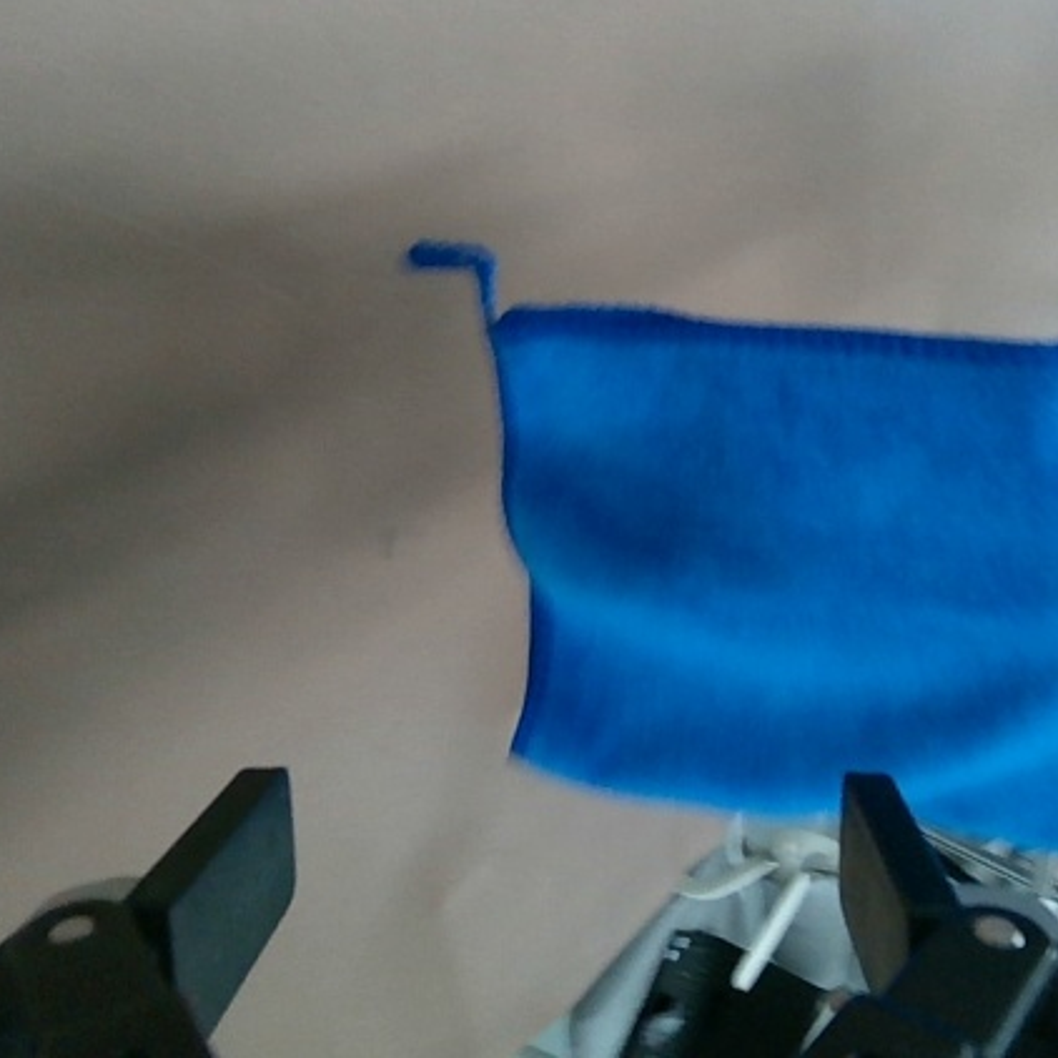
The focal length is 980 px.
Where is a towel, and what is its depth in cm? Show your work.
Pixel: (818, 567)
Endpoints: (755, 813), (827, 329)
Size in the image = √((827 - 755)² + (813 - 329)²) = 489 px
Actual size ≈ 11.1 cm
Distance from the camera = focal length × actual size / size in the image = 980 × 11.1 / 489 = 22.2 cm
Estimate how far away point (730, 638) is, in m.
0.217
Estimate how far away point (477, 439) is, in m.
0.582
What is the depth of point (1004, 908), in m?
0.111
